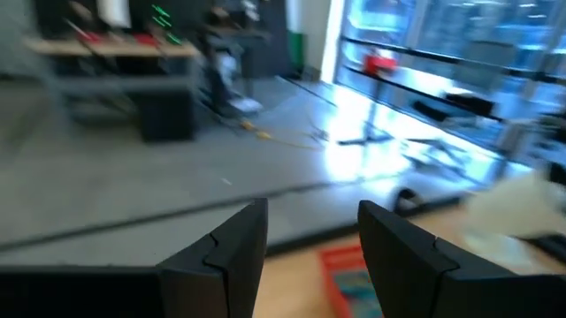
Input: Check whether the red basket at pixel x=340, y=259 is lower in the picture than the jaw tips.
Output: Yes.
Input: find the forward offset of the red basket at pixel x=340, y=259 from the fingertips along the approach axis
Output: The red basket at pixel x=340, y=259 is 269 mm ahead.
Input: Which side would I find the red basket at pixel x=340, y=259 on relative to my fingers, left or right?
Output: For the red basket at pixel x=340, y=259, it's right.
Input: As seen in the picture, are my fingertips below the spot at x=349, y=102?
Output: Yes.
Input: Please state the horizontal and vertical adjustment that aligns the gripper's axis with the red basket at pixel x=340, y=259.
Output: The gripper should go 75 mm right and 238 mm down.
